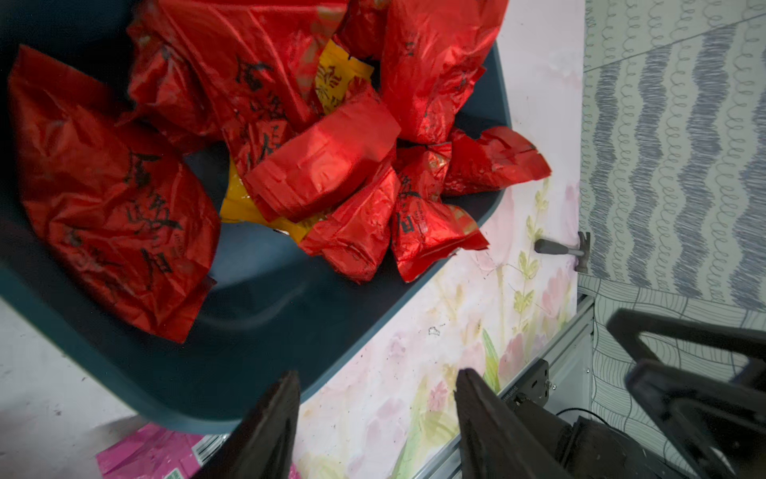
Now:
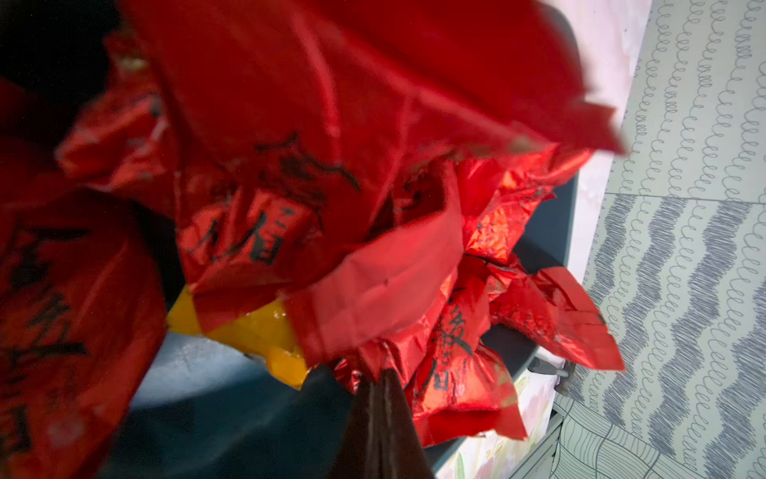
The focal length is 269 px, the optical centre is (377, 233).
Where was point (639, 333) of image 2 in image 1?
[648, 195]
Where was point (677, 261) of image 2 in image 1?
[672, 111]
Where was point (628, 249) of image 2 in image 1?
[623, 117]
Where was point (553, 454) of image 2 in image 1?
[591, 332]
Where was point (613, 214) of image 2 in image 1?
[602, 89]
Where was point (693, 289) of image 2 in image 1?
[693, 134]
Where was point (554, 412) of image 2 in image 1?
[583, 295]
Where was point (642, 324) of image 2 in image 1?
[650, 185]
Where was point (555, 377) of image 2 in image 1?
[572, 258]
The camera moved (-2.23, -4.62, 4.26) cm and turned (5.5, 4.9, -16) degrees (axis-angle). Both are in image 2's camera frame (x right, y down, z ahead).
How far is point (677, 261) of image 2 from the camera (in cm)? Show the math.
In image 1: (672, 111)
Lens distortion: small, but non-square pixels can throw off triangulation
Depth by eye ≈ 39.8 cm
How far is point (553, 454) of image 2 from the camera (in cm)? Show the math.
In image 1: (591, 332)
Lens distortion: small, but non-square pixels can throw off triangulation
Depth by eye ≈ 50.8 cm
